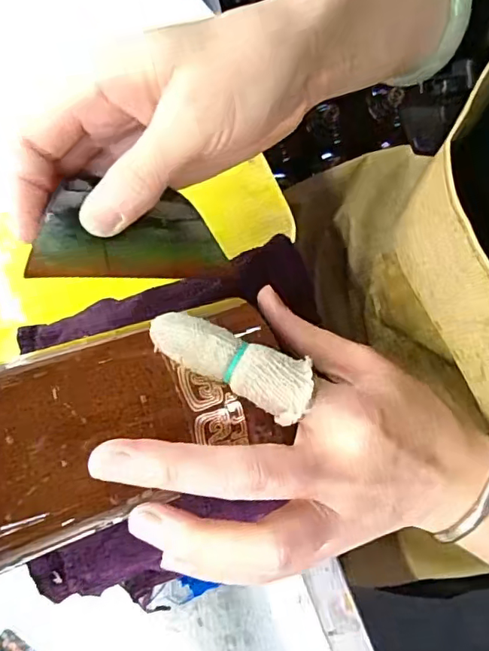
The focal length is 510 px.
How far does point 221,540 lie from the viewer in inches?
6.93

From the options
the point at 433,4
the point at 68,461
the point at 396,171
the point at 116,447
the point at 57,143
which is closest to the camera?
the point at 116,447

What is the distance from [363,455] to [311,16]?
0.18 m

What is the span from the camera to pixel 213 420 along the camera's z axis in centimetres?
20.8

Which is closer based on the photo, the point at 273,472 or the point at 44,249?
the point at 273,472

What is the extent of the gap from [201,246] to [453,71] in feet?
0.57

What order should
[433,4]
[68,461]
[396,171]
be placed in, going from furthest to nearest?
1. [396,171]
2. [433,4]
3. [68,461]

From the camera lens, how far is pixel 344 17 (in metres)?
0.22

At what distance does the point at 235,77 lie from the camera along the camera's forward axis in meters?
0.19

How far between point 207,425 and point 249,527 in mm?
44

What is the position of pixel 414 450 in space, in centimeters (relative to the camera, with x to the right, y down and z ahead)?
(7.2, 5.3, 21.5)

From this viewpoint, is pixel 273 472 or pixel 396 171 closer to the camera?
pixel 273 472

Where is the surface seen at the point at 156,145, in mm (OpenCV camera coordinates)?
(-33, -69, 196)

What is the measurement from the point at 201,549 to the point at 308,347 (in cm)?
10.7

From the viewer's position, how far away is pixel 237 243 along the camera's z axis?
1.096ft

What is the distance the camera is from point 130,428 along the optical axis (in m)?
0.20

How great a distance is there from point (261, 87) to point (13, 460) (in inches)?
6.48

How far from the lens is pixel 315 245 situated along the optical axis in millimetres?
429

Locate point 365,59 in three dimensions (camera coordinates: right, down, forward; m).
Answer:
(0.057, -0.126, 0.242)

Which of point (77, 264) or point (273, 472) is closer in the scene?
point (273, 472)

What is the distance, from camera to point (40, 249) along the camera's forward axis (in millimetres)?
203

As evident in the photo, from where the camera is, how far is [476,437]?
246 millimetres

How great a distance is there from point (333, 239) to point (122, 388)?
27.9 cm
